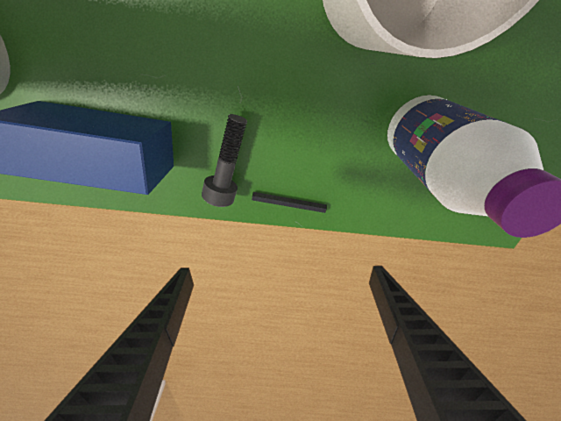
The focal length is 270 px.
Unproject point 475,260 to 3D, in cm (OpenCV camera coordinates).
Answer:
(111.1, 28.7, 153.9)

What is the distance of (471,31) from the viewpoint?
0.125 m

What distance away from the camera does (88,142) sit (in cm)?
18.5

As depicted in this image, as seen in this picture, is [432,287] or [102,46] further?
[432,287]

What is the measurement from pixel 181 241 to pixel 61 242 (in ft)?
2.295

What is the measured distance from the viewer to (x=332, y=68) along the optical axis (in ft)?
0.680

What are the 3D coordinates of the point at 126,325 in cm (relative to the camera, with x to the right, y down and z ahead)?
(-111.6, 83.6, 196.1)

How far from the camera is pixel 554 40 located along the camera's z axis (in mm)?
194

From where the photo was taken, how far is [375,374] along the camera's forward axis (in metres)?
2.222

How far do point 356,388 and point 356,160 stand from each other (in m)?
2.722

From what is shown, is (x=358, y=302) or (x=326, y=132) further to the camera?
(x=358, y=302)

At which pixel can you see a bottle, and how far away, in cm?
[477, 165], 13.7 cm

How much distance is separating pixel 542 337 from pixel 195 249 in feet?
8.013

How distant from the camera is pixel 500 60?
20.1 centimetres

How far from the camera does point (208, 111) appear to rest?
22.7 centimetres

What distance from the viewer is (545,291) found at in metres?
1.655

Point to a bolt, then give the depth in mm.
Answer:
(225, 166), 228 mm

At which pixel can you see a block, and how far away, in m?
[85, 146], 0.187 m

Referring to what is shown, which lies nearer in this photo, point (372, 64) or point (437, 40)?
point (437, 40)

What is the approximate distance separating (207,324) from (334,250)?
1093mm
